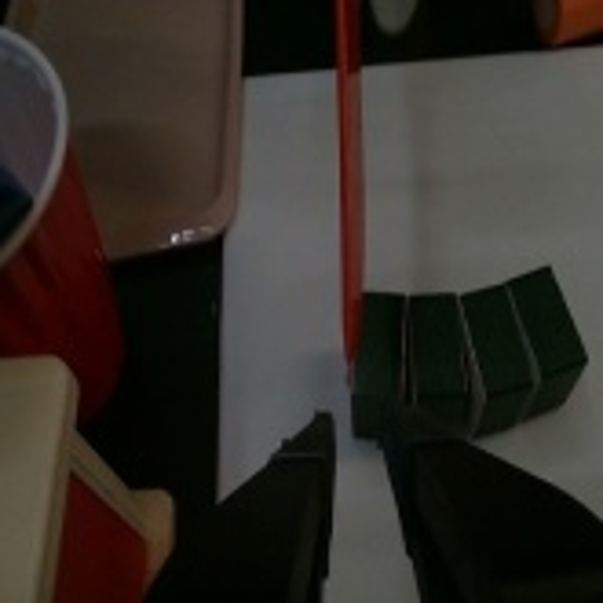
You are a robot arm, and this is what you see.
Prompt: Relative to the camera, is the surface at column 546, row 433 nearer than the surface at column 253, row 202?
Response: Yes.

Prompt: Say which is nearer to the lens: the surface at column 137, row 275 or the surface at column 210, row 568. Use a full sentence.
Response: For the surface at column 137, row 275 versus the surface at column 210, row 568, closer to the camera is the surface at column 210, row 568.

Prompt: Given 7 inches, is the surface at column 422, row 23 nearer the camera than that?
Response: No.

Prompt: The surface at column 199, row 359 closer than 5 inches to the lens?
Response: No.

